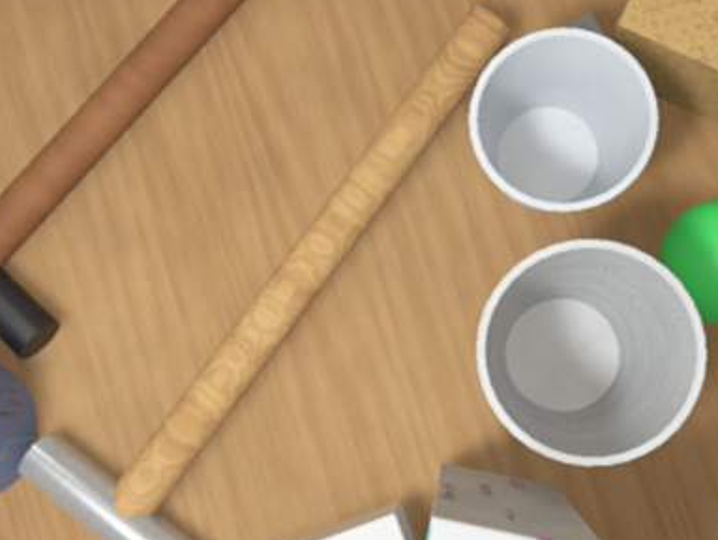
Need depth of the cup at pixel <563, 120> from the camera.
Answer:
19.9 inches
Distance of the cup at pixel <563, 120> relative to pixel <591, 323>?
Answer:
4.1 inches
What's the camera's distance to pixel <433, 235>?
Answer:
20.1 inches
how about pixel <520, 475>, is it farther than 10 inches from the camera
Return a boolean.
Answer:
true
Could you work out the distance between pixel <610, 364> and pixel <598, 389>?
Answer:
0.5 inches
